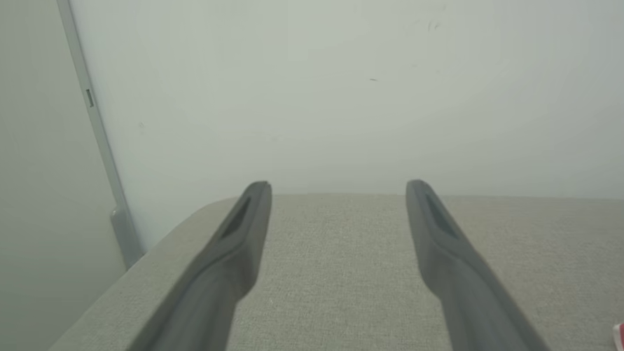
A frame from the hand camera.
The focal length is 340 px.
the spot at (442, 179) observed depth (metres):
0.669
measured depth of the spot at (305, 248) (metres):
0.413
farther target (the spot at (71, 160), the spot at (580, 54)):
spot at (71, 160)
